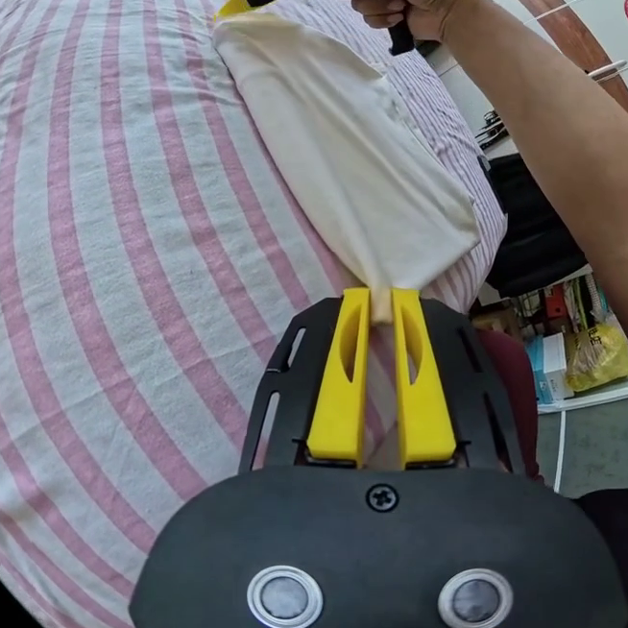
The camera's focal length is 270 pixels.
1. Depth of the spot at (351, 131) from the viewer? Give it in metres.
approx. 0.425 m
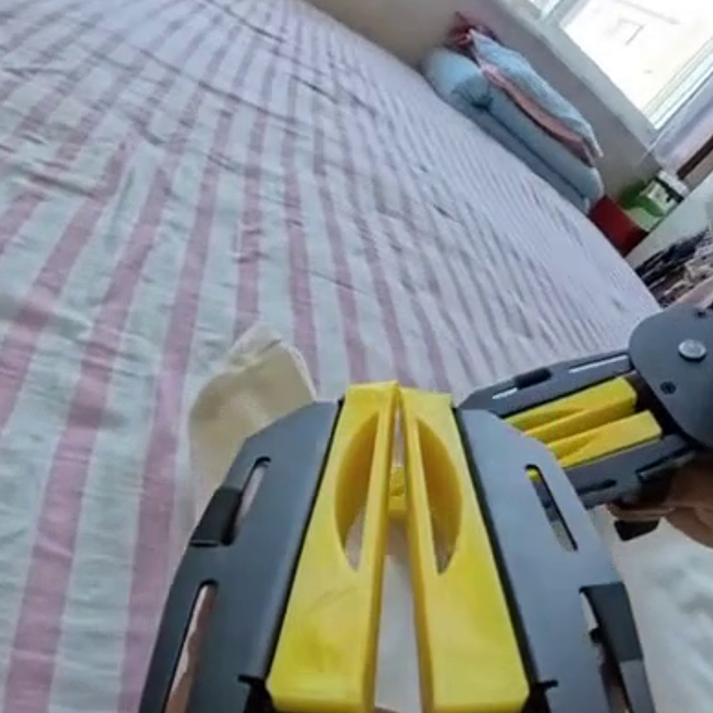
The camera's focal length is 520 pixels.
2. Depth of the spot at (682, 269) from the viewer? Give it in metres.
approx. 2.812 m
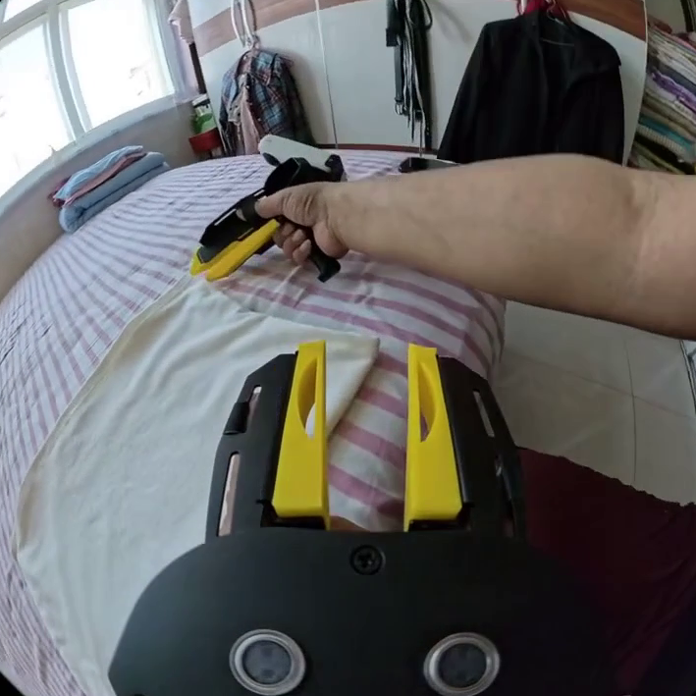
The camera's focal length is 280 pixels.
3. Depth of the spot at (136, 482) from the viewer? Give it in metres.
approx. 0.335 m
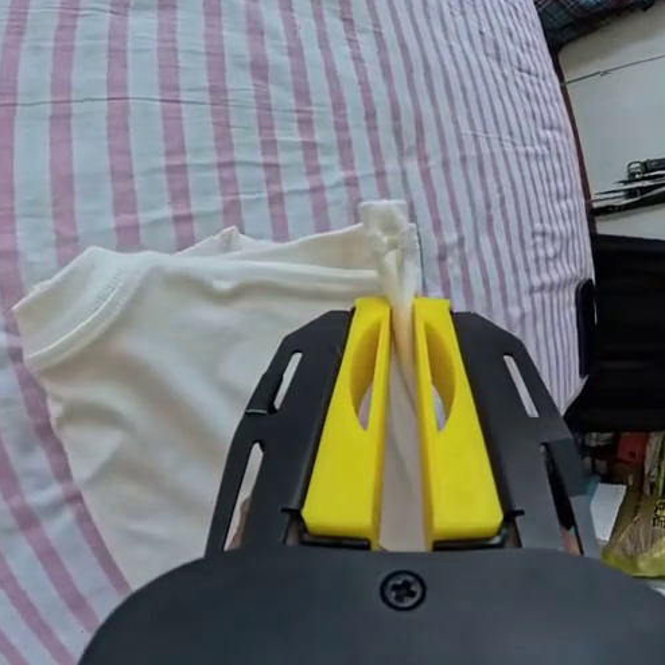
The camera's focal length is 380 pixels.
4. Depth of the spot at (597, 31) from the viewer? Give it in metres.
approx. 1.510 m
